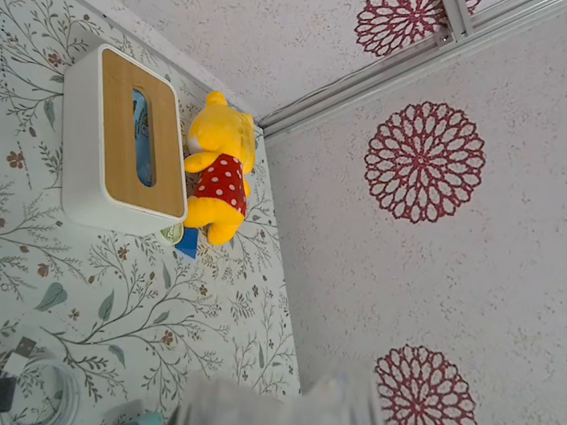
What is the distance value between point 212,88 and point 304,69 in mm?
173

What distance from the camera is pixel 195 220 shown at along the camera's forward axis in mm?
601

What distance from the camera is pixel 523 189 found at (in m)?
0.710

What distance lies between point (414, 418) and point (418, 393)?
3.6 cm

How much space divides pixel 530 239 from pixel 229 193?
0.466 metres

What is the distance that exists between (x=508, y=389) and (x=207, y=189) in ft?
1.703

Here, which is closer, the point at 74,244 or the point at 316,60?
the point at 74,244

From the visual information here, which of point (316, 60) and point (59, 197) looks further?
point (316, 60)

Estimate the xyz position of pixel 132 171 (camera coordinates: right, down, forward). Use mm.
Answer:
(-157, -42, 465)

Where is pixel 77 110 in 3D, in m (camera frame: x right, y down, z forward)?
(-0.215, -0.101, 0.462)

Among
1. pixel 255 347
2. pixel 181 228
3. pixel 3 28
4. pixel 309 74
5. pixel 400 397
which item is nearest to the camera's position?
pixel 3 28

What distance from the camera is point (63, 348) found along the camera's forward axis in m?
0.408

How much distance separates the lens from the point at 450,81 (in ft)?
2.591

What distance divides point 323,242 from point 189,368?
39.8 centimetres

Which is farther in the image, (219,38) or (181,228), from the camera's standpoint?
(219,38)

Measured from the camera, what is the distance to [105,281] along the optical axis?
1.526 ft

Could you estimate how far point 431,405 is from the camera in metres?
0.735

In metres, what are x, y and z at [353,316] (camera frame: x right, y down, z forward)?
(0.124, 0.171, 0.822)

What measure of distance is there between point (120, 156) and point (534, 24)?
2.277 feet

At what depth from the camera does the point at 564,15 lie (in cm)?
70.9

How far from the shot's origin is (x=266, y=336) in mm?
715

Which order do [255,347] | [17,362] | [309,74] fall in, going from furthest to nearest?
[309,74]
[255,347]
[17,362]

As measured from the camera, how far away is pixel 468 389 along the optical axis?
711mm
